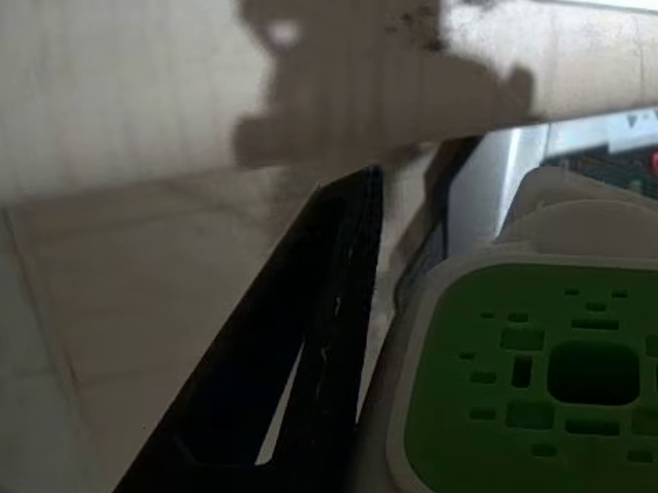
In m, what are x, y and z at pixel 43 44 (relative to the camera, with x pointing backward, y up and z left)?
(-0.364, 0.078, 0.107)

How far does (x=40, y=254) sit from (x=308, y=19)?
0.951 m

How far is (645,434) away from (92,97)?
12.69 inches

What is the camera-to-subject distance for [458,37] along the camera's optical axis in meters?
0.349

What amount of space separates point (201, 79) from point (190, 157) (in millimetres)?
34

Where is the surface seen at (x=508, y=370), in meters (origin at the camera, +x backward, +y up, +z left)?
(-0.089, -0.013, -0.018)

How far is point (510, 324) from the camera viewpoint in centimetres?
9.3

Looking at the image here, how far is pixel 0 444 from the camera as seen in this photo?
1323 mm

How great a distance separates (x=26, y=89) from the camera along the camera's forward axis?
37.1 centimetres

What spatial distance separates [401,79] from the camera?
0.356 meters

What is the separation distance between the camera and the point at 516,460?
3.15 inches

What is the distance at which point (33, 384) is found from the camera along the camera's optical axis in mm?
1292

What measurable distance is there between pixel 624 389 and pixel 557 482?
0.017 m

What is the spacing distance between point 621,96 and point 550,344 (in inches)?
11.68

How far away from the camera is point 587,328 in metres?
0.092

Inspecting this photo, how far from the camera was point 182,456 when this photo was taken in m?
0.085

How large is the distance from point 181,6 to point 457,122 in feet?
0.381

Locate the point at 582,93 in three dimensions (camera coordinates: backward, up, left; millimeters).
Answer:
(-358, 64, -106)
